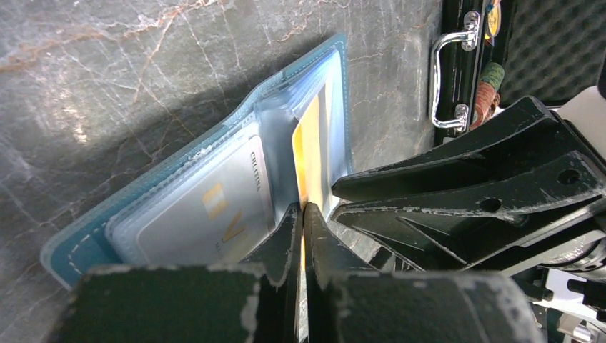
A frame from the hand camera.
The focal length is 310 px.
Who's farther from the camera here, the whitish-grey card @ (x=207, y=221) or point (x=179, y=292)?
The whitish-grey card @ (x=207, y=221).
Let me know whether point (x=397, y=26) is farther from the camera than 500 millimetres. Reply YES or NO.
NO.
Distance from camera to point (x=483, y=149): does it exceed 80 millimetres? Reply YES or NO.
YES.
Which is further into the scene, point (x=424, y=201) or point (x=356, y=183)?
Point (x=356, y=183).
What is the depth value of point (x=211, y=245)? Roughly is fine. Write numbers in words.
One hundred fifteen millimetres.
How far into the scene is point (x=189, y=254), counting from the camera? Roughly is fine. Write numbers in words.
One hundred eight millimetres.
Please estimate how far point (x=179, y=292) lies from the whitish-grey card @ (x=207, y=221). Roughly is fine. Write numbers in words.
Eighty-three millimetres.
